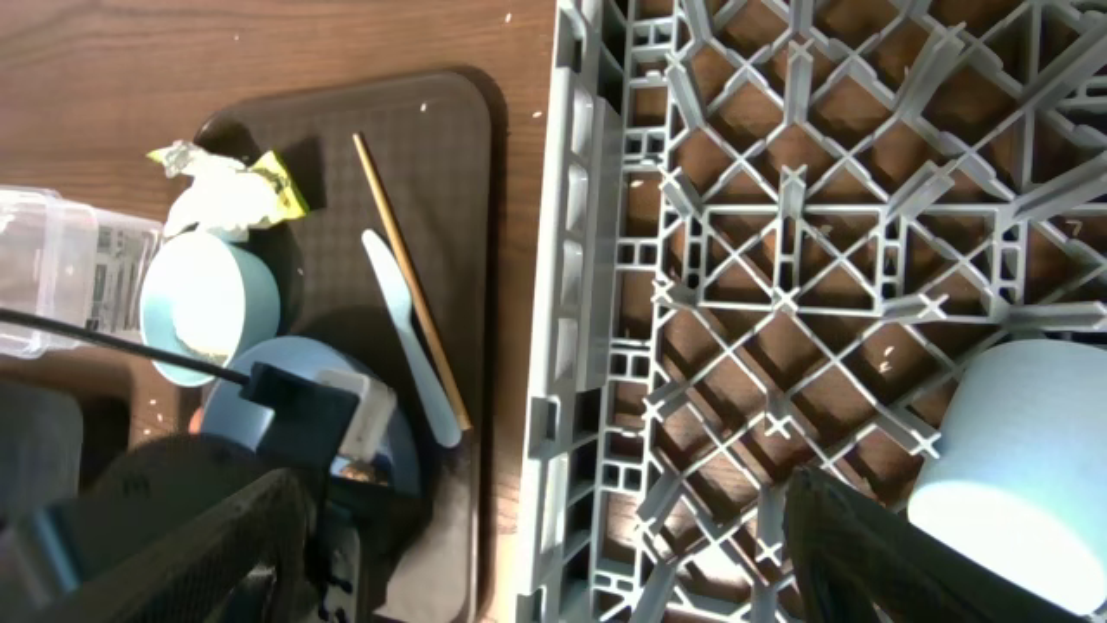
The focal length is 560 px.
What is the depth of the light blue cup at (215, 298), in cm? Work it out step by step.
Real size ≈ 11.7 cm
Edge pixels: (144, 281), (280, 315)
Size in the image = √((280 − 144)² + (315 − 281)²) = 140 px
Distance from the camera = focal length × real size / size in the image = 560 × 11.7 / 140 = 46.8 cm
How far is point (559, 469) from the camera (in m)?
0.294
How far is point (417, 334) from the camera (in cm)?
40.4
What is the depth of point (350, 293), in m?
0.432
